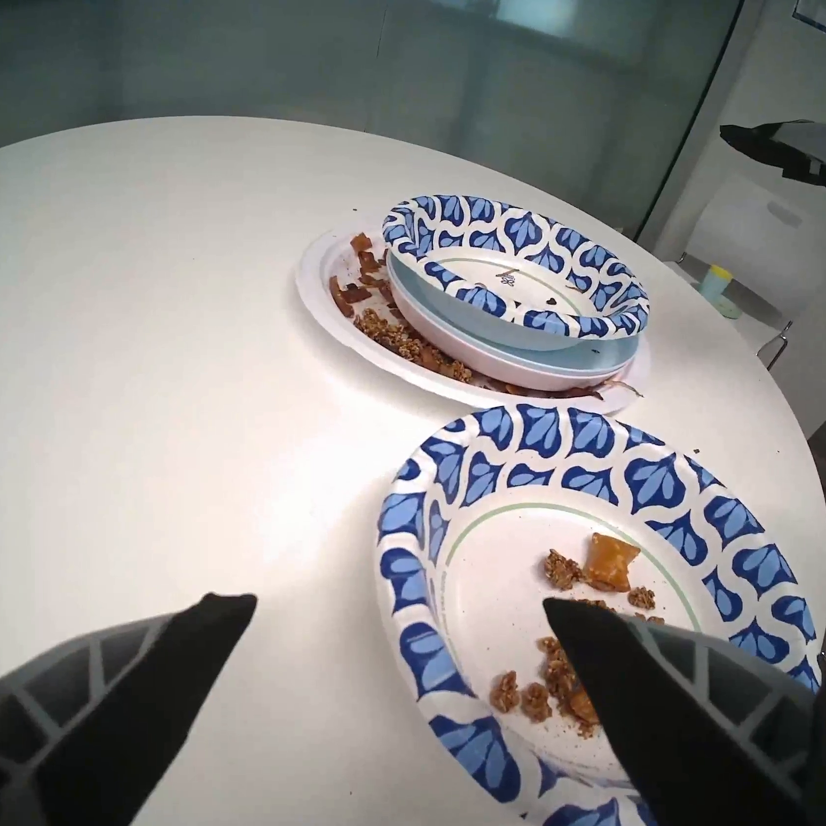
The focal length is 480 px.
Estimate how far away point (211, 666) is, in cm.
9.4
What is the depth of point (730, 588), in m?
0.202
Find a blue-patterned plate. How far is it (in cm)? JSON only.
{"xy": [503, 263], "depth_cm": 37.4}
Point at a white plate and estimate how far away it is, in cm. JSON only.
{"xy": [328, 257], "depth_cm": 33.8}
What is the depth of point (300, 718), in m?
0.154
